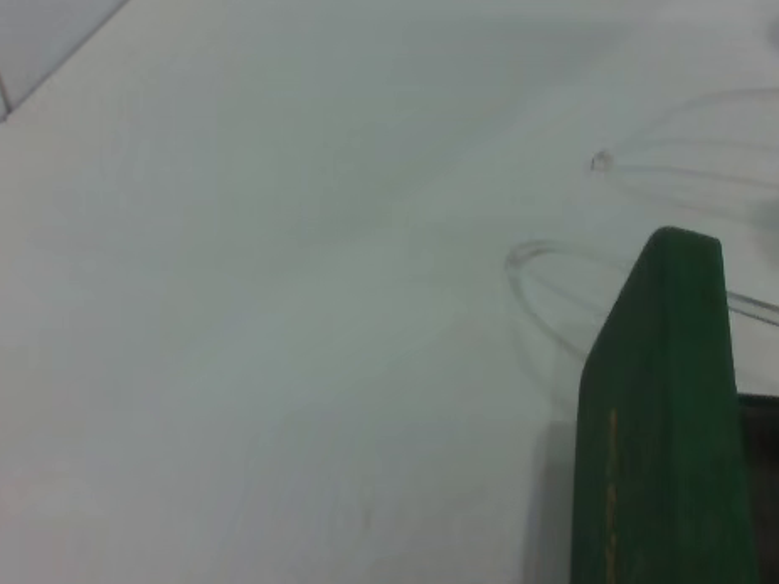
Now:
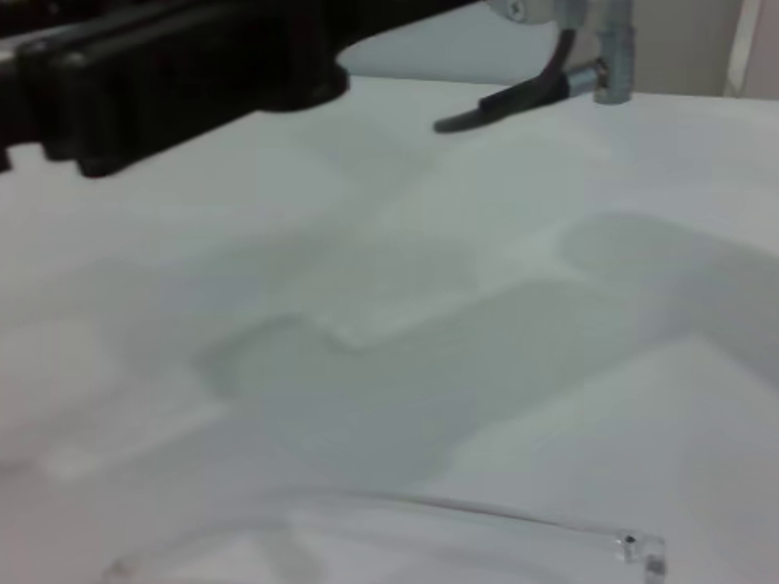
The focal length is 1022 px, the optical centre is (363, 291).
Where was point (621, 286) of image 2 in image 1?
out of view
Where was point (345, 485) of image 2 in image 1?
[740, 120]
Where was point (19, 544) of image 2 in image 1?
[519, 146]
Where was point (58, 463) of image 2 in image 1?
[527, 107]
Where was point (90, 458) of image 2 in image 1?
[549, 104]
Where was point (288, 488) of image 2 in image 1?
[698, 121]
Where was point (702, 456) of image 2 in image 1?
out of view
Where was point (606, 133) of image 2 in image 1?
out of view
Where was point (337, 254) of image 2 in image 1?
out of view
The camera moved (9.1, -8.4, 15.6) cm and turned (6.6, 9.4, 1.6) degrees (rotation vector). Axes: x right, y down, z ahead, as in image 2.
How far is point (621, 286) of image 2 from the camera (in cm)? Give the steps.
Match in image 1: out of view, so can't triangulate
Depth by eye: about 41.2 cm
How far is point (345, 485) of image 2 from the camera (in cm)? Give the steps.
Match in image 1: (740, 120)
Lens distortion: small
With the camera's turn undone = (740, 120) rotated by (-6.6, -9.4, -1.6) degrees = (552, 237)
Disparity in y = 237 - 485 = -248 px
Pixels from centre = 237 - 291 = -54 px
Depth = (focal length * move down - pixels from centre * move ahead) / disparity = (1022 * (-8.4) - (-54) * 15.6) / (-248) = (-8584.8 - (-842.4)) / (-248) = -7742.4 / (-248) = 31.2 cm
